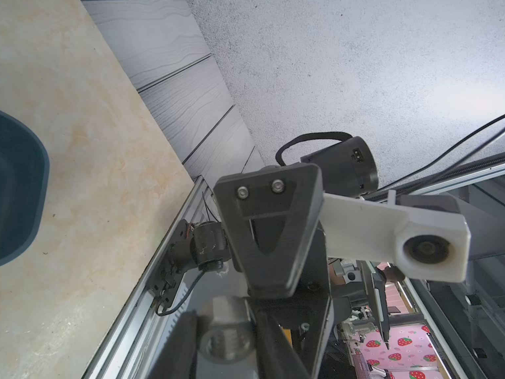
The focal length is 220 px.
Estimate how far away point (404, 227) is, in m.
0.131
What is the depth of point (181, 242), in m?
0.480
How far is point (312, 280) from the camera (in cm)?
16.0
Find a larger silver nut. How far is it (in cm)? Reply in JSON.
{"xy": [224, 323], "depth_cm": 8.1}
